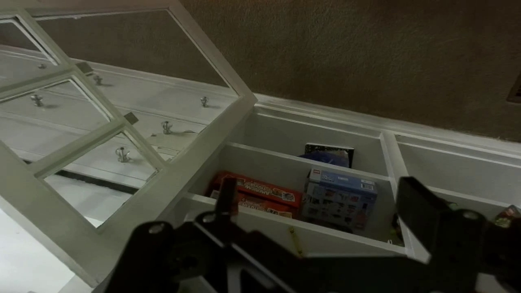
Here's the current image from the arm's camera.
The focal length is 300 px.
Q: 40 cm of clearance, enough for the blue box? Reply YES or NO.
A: YES
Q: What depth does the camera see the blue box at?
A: 86.5 cm
